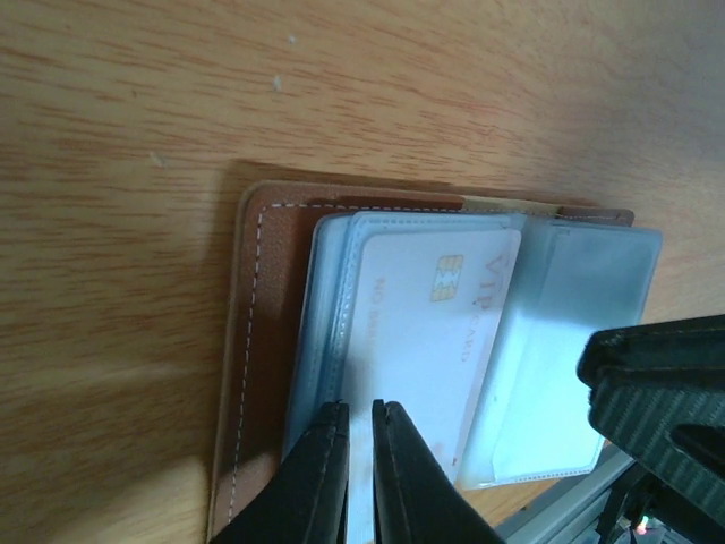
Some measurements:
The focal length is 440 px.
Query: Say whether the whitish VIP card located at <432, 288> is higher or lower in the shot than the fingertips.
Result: Higher.
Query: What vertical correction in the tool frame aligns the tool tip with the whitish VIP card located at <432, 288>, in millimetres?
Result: Up 25 mm.
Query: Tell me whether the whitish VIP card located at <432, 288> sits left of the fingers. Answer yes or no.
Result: No.
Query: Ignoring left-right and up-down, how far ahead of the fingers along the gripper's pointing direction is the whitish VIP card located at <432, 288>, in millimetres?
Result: 16 mm.
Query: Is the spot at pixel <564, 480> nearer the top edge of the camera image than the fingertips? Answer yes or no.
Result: No.
